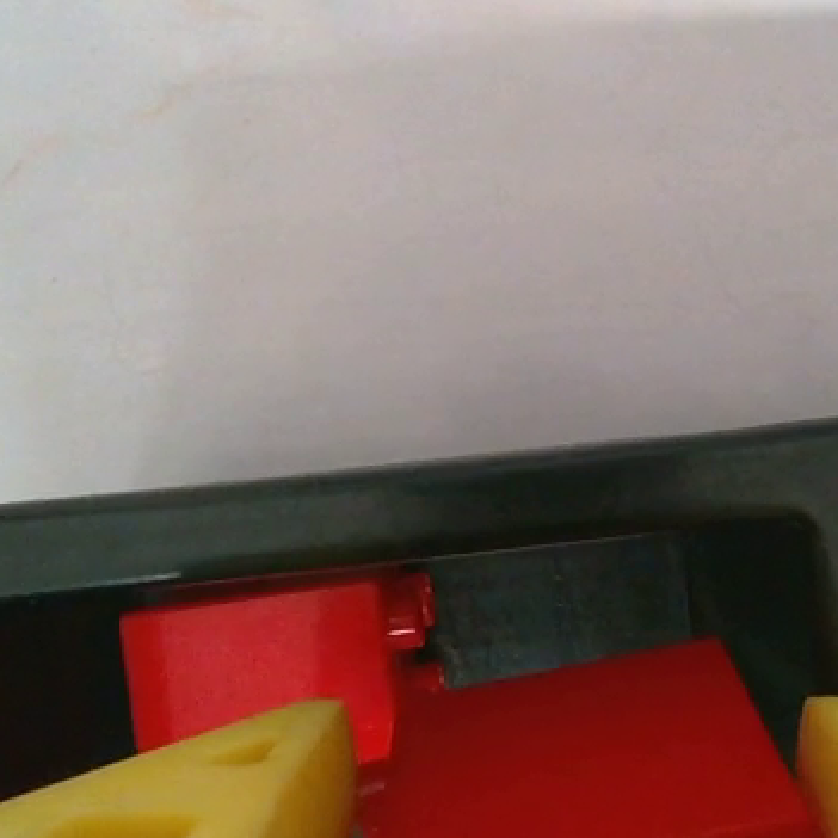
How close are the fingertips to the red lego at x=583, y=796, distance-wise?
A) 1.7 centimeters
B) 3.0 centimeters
A) 1.7 centimeters
